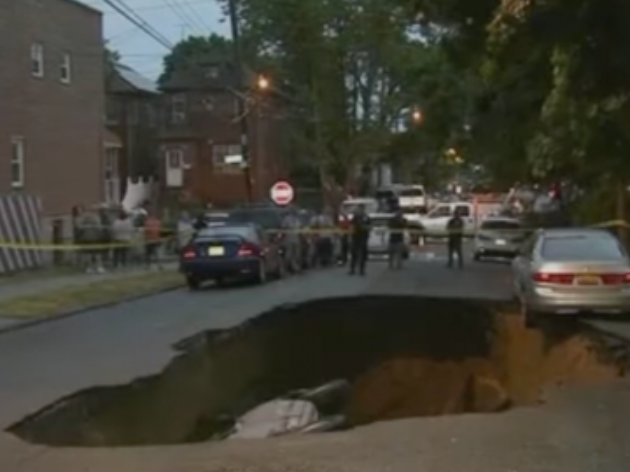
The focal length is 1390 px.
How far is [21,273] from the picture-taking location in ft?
109

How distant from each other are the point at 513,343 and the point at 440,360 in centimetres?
140

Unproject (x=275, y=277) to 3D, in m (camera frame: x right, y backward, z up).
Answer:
(-0.97, -34.08, -1.01)

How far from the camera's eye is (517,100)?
20965 millimetres

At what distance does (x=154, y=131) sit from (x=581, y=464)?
7059 centimetres

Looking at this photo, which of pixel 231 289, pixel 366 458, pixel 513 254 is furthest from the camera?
pixel 513 254

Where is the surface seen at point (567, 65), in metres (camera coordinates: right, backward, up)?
(2.32, -12.90, 1.57)

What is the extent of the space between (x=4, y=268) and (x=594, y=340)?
1735 centimetres

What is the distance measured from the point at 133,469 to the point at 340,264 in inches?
1285

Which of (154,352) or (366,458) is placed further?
(154,352)

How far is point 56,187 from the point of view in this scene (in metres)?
42.0

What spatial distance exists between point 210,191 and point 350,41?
13097 mm

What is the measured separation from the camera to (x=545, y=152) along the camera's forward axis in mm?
32054

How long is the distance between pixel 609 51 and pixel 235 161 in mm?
58761

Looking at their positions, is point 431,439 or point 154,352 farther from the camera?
point 154,352

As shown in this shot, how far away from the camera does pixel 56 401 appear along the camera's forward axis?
13098 mm

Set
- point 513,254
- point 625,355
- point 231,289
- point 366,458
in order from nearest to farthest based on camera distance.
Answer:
1. point 366,458
2. point 625,355
3. point 231,289
4. point 513,254

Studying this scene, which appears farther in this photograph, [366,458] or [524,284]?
[524,284]

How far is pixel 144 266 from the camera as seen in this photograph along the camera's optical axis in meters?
37.7

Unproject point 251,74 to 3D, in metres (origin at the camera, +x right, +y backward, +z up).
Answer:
(-3.44, -74.63, 8.71)

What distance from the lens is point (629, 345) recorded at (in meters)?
18.5

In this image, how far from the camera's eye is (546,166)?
110 feet

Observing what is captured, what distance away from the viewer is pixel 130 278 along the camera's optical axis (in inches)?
1269
